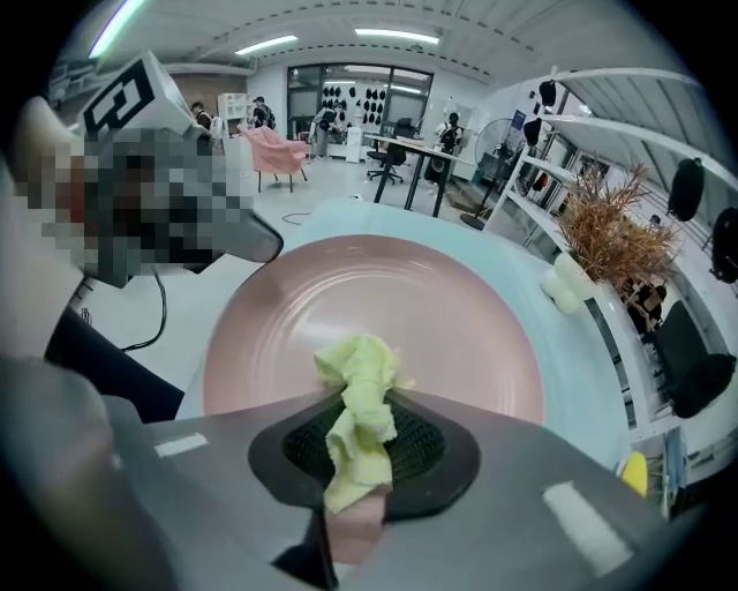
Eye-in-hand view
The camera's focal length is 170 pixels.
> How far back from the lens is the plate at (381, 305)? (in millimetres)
about 158 millimeters
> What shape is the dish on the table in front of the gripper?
The dish is round.
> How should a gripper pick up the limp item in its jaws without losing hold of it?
Pinch a bunched part firmly
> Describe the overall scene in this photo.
A gripper holds a crumpled yellow-green cloth over a pink plate on a pale blue table. Behind it is a bright, white-floored room with a pink chair, a desk, an office chair and several people. White shelving with a dried reddish-brown plant stands on the right.
